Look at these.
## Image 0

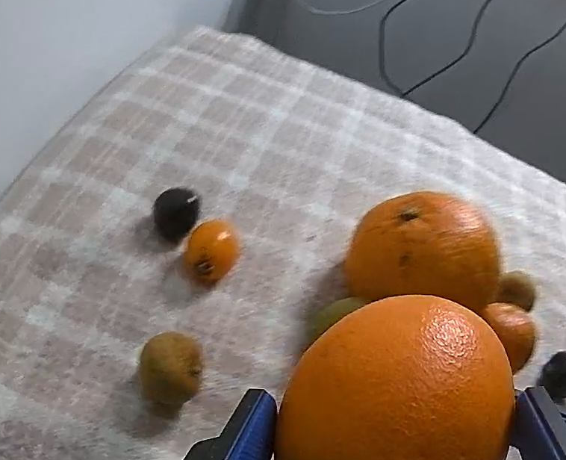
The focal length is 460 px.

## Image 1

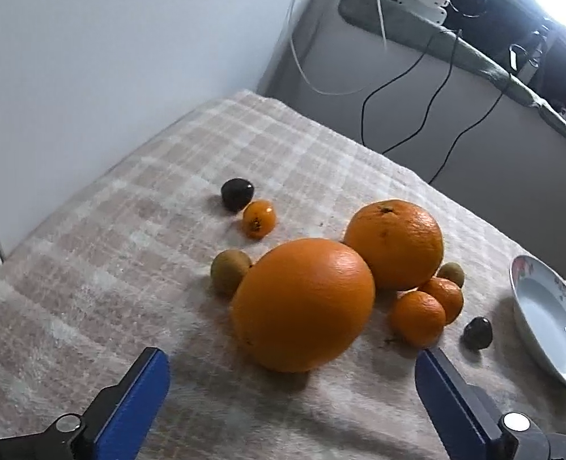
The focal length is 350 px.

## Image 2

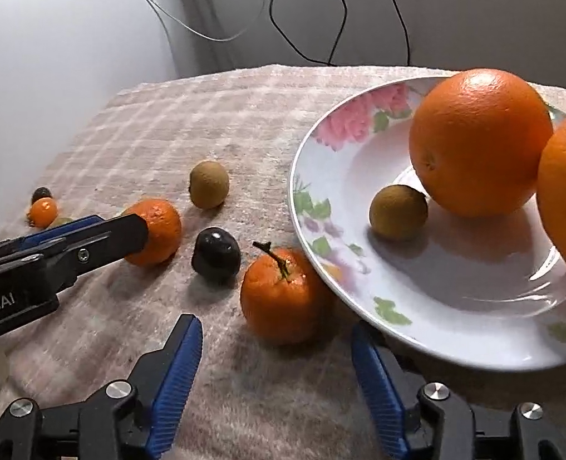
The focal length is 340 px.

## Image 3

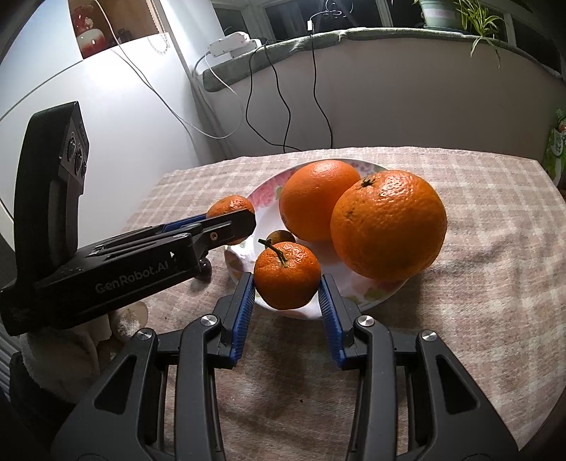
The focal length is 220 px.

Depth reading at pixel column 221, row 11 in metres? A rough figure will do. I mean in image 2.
The camera's distance to pixel column 221, row 11 comes out to 0.54 meters.
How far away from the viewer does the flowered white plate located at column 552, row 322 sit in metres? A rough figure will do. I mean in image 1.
Measured from the camera, the flowered white plate located at column 552, row 322 is 0.30 meters away.
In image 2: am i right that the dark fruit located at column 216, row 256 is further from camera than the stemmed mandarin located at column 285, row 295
yes
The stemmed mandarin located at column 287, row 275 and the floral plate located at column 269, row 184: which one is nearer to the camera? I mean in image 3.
Of the floral plate located at column 269, row 184 and the stemmed mandarin located at column 287, row 275, the one nearer the lens is the stemmed mandarin.
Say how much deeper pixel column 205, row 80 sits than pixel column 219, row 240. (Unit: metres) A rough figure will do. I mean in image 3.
Subtracting the depth of pixel column 219, row 240 from that of pixel column 205, row 80 gives 0.39 meters.
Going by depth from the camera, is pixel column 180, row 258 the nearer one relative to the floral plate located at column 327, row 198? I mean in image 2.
no
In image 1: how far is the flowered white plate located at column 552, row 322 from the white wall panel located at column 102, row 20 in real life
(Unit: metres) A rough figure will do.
The flowered white plate located at column 552, row 322 lies at a distance from the white wall panel located at column 102, row 20 of about 0.50 meters.
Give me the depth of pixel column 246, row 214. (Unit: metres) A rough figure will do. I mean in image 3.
Along the camera's viewing axis, pixel column 246, row 214 is 0.14 meters out.
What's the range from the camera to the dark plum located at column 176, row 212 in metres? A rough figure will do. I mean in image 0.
The dark plum located at column 176, row 212 sits 0.21 meters from the camera.
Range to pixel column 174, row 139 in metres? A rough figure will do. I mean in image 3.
The distance between the lens and pixel column 174, row 139 is 0.52 meters.
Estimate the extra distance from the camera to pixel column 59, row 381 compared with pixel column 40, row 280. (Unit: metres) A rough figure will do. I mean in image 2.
Pixel column 59, row 381 sits deeper in the scene than pixel column 40, row 280, by 0.05 meters.
